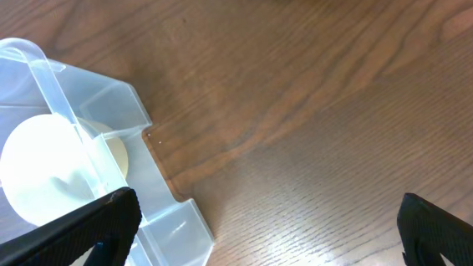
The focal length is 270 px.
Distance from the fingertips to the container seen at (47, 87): 211 millimetres.
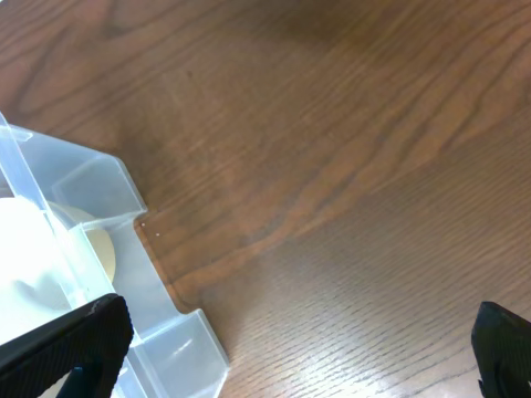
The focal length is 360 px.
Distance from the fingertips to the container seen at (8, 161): 211 millimetres.
